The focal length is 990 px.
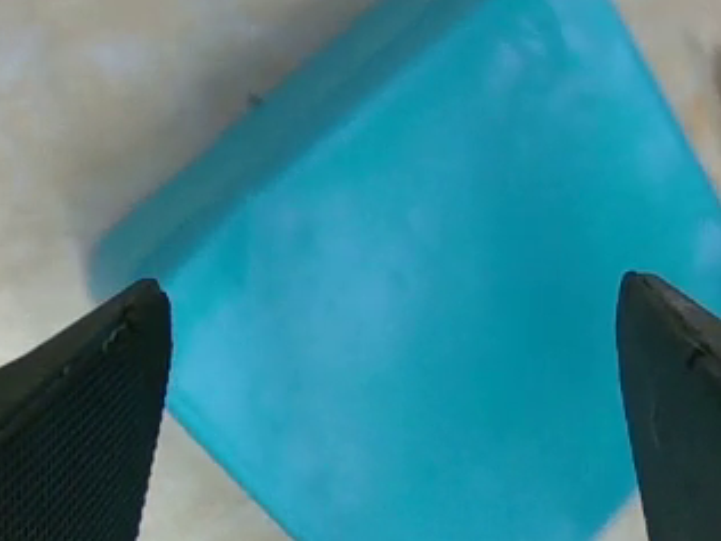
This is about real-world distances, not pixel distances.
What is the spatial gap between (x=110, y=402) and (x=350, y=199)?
0.174 meters

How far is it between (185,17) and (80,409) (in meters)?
0.237

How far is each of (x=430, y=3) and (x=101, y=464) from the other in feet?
0.736

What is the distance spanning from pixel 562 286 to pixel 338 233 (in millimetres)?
84

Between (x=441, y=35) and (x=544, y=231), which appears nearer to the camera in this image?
(x=441, y=35)

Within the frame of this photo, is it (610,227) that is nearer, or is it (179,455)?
(610,227)

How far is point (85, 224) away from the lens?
324 mm

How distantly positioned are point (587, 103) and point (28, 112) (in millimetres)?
177

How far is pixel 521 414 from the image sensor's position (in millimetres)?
332

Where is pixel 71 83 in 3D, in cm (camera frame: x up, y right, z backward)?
(6.0, -9.2, -31.2)

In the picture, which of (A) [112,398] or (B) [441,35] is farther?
(B) [441,35]

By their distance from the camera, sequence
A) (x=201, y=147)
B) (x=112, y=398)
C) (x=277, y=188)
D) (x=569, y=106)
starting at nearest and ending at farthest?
1. (x=112, y=398)
2. (x=277, y=188)
3. (x=569, y=106)
4. (x=201, y=147)

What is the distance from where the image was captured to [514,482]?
0.337m

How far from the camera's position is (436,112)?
291 millimetres

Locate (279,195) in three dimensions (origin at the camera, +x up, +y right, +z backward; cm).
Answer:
(2.2, -2.3, -27.8)

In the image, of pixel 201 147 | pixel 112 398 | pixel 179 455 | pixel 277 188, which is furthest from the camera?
pixel 179 455

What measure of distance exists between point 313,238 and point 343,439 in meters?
0.064

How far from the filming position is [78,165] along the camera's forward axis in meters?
0.319

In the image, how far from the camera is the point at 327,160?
11.09 inches

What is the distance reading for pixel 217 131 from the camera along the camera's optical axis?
33.6 centimetres

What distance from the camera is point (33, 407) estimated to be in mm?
96

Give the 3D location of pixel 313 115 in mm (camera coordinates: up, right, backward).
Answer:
(46, -14, -290)

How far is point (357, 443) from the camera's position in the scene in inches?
12.12
